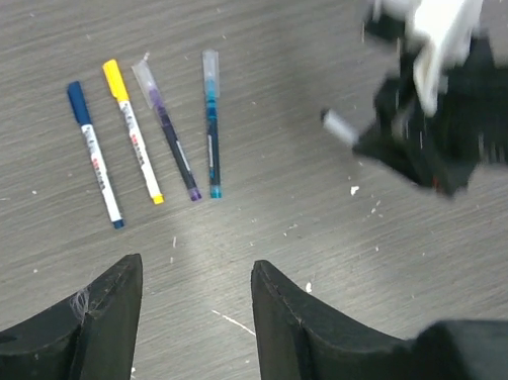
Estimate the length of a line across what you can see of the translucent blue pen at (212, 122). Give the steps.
Real size ≈ 14.1 cm
Endpoints: (210, 49), (216, 197)
Apparent size = √((216 - 210)² + (197 - 49)²) = 148 px
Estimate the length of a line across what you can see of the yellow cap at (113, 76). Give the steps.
Real size ≈ 3.8 cm
Endpoints: (108, 60), (121, 100)
Apparent size = √((121 - 108)² + (100 - 60)²) = 42 px
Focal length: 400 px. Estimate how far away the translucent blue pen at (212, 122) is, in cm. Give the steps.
Distance from the camera = focal length · real size / apparent size = 400 · 14.1 / 148 = 38.1 cm
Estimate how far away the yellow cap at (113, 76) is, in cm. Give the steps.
Distance from the camera = focal length · real size / apparent size = 400 · 3.8 / 42 = 36.2 cm
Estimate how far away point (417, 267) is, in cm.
39.6
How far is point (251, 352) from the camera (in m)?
0.381
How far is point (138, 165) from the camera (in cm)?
37.5
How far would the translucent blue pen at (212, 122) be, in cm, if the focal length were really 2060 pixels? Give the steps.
Distance from the camera = focal length · real size / apparent size = 2060 · 14.1 / 148 = 196.3 cm
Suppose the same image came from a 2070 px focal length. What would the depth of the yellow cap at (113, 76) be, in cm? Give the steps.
Distance from the camera = focal length · real size / apparent size = 2070 · 3.8 / 42 = 187.3 cm
